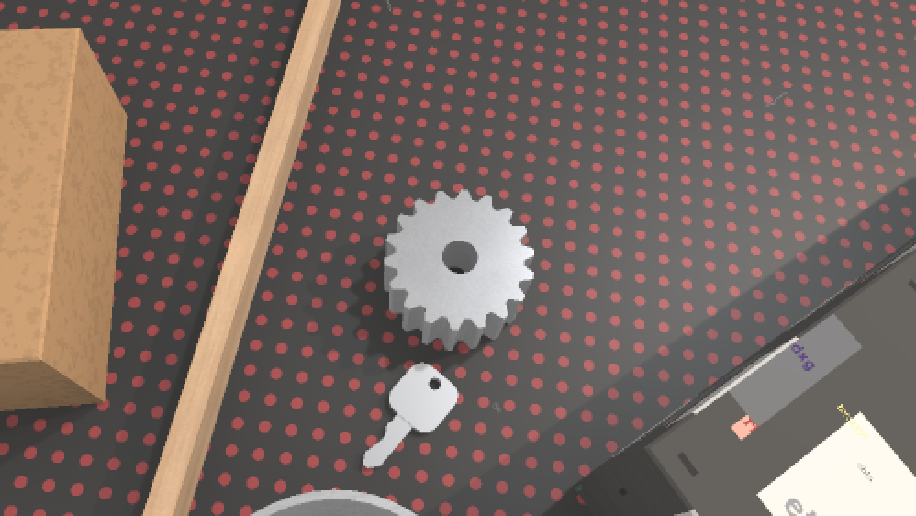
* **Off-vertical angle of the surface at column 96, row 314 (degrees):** 0
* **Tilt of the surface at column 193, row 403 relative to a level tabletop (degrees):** 0
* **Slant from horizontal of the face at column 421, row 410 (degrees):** 0
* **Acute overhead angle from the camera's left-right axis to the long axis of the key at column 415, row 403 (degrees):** 51
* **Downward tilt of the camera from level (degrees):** 67
